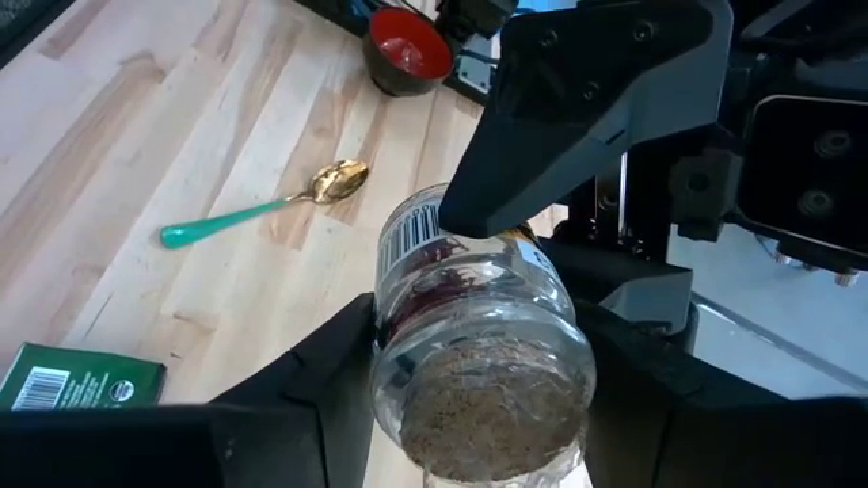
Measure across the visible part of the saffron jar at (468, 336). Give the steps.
Actual size: about 3.8 cm
Edge pixels: (375, 336), (585, 336)
Size in pixels = 585 - 375 = 210 px
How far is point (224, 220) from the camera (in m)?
0.394
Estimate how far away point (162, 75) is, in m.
0.425
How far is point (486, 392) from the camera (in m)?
0.068
